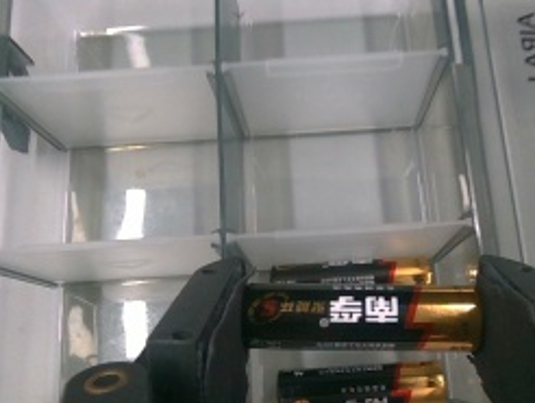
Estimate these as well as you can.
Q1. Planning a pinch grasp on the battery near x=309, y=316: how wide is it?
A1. 1.1 centimeters wide.

